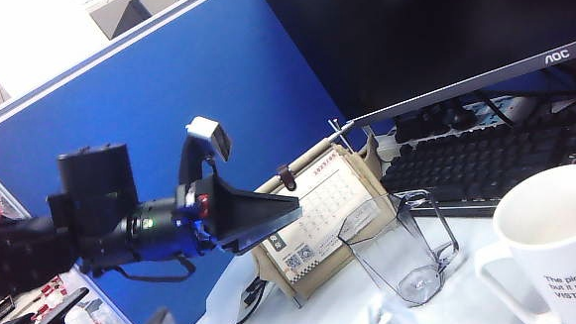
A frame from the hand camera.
> Reading the photo right to left like a line of Arabic text, do you come to the cup seen at (559, 222) after or before the photo's centre?
Before.
> If this photo were rotated 180 degrees, which side would the handle seen at (546, 321) be on, left or right?
Left.
